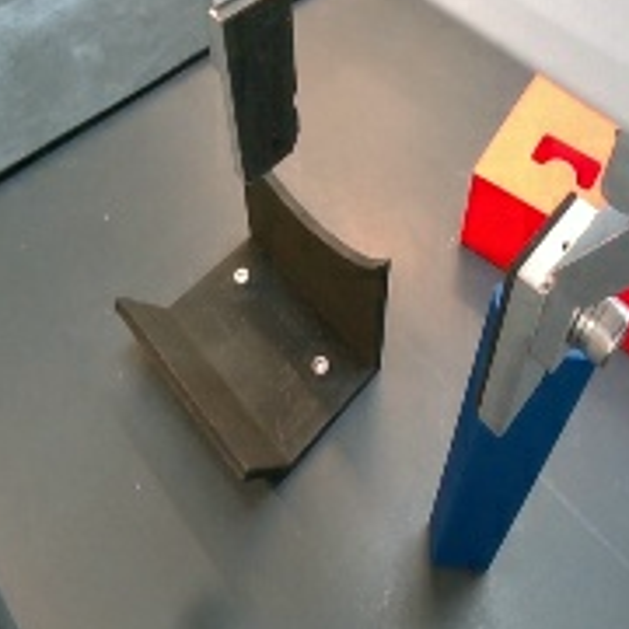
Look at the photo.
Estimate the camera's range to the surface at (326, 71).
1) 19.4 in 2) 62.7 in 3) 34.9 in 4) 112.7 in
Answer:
1
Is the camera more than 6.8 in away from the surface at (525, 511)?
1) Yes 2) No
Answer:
1
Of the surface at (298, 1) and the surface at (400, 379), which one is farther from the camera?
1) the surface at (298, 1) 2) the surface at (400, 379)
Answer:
1
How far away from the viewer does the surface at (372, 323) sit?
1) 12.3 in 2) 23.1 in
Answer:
1
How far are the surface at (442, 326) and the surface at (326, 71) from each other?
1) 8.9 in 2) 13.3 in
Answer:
1
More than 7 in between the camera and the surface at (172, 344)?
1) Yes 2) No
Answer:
1
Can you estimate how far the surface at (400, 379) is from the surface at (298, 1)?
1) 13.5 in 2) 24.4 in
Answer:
1
